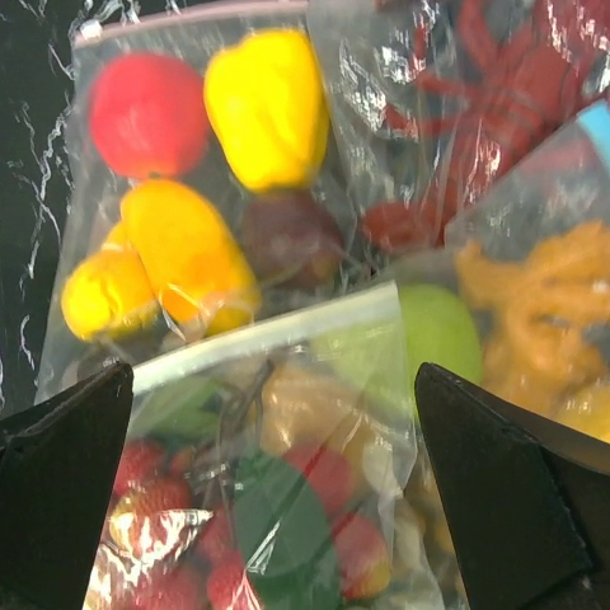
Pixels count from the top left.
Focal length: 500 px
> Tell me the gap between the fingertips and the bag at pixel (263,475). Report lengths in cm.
Close to 9.3 centimeters.
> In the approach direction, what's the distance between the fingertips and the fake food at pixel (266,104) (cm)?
Around 19.0 centimeters to go.
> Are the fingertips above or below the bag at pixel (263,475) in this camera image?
In the camera image, the fingertips are above the bag at pixel (263,475).
